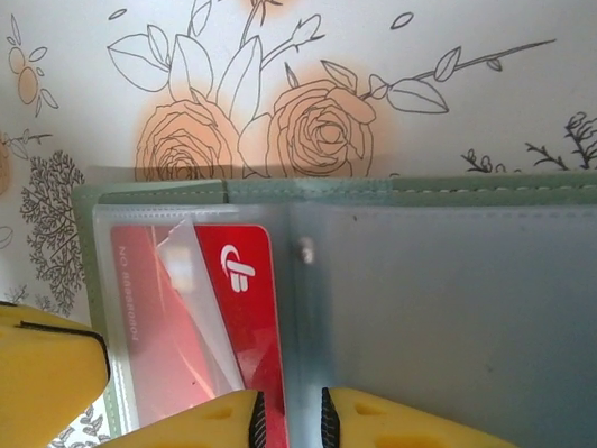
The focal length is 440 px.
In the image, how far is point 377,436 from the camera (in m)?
0.07

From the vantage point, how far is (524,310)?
2.74 inches

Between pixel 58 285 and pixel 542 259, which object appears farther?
pixel 58 285

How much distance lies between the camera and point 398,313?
0.261 ft

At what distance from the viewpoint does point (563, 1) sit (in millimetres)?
71

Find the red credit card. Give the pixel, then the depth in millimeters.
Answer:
(246, 298), 95 millimeters

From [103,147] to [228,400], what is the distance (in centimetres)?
9.0

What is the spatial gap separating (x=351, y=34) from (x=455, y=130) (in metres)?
0.03

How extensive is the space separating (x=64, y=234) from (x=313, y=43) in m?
0.11

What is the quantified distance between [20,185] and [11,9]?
0.199 ft

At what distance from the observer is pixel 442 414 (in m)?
0.08

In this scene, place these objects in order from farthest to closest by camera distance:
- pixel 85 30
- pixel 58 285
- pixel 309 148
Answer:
1. pixel 58 285
2. pixel 85 30
3. pixel 309 148

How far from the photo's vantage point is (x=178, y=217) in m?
0.10

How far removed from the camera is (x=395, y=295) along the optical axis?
7.9 cm

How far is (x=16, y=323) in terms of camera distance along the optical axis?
0.11 meters

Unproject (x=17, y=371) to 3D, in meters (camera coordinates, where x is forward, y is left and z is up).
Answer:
(0.095, 0.063, -0.033)

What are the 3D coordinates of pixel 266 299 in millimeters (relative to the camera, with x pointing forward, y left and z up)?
(92, 7, -16)

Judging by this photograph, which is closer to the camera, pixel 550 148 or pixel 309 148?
pixel 550 148
